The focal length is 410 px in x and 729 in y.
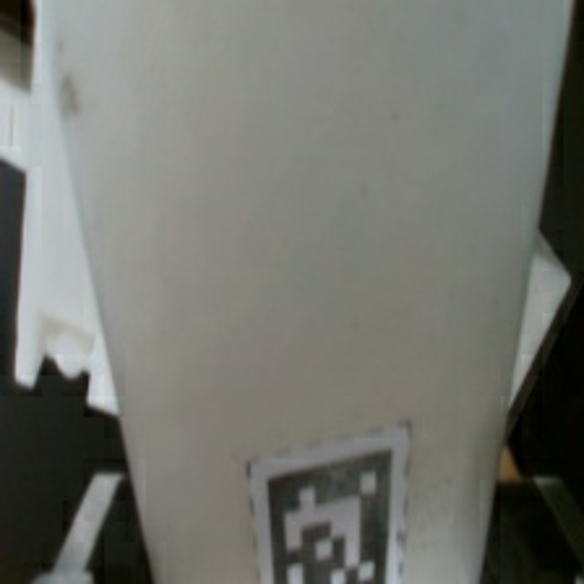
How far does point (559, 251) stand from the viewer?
0.882 feet

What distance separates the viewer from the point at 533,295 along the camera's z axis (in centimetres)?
10.4

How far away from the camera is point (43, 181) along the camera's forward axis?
0.086 m

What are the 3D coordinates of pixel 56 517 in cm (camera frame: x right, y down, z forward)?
(-16.8, 9.1, 28.9)

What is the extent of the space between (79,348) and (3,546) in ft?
0.869

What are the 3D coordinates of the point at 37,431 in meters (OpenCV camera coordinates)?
(-0.167, 0.052, 0.266)

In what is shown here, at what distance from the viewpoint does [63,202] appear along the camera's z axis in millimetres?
88

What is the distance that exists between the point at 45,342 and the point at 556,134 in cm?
26.0

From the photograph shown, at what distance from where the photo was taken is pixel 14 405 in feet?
0.848

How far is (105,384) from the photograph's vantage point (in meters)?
0.103

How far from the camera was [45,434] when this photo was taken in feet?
0.878

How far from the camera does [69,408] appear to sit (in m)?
0.263

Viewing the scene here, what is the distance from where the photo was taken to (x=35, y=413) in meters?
0.262

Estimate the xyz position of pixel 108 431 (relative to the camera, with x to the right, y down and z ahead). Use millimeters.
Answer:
(-123, 53, 271)

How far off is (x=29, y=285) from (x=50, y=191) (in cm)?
1.4
